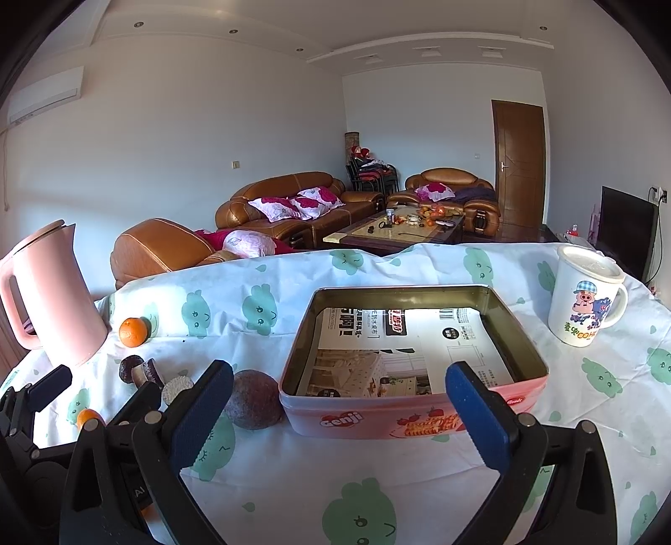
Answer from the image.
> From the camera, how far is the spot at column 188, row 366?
The distance from the camera to the spot at column 188, row 366 is 24.6cm.
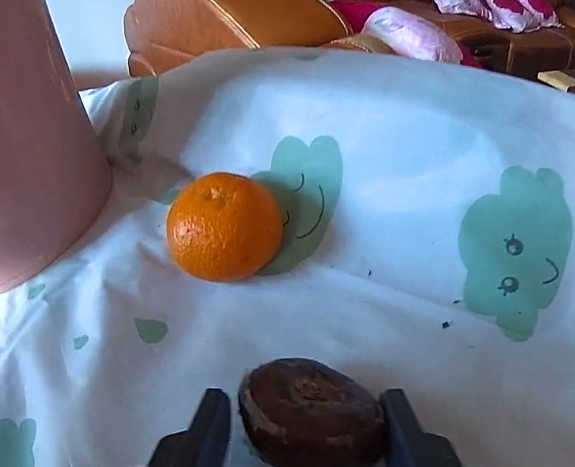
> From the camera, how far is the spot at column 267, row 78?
The distance from the camera to the spot at column 267, row 78 is 18.9cm.
